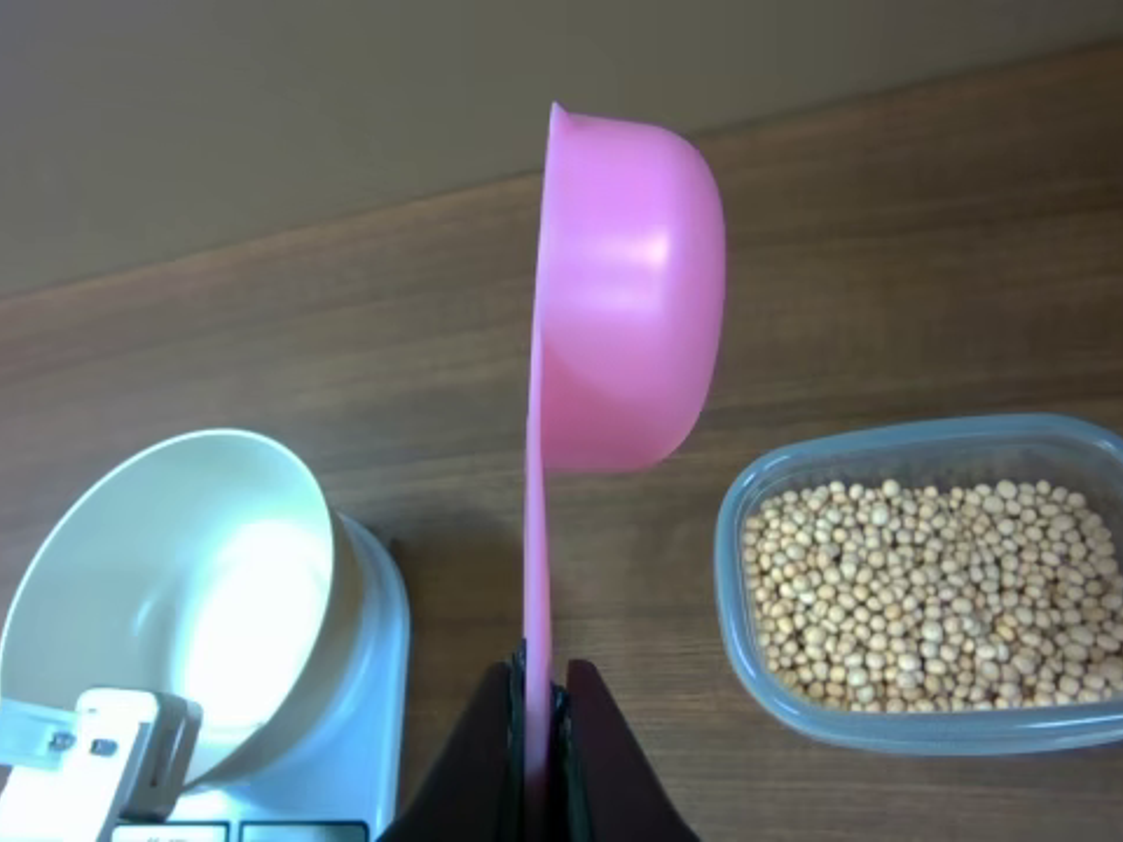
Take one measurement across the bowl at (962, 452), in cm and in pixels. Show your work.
Real size ≈ 12.2 cm
Opposite edges: (957, 418), (985, 754)
Size in pixels = √((985 − 957)² + (754 − 418)²) = 337 px
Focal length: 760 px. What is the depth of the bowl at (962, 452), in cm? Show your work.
Distance = focal length × real size ÷ size in pixels = 760 × 12.2 ÷ 337 = 27.5 cm
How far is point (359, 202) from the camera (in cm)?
58.0
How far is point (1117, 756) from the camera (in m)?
0.289
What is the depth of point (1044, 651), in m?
0.279
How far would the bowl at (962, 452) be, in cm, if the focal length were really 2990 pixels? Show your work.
Distance = focal length × real size ÷ size in pixels = 2990 × 12.2 ÷ 337 = 108.2 cm
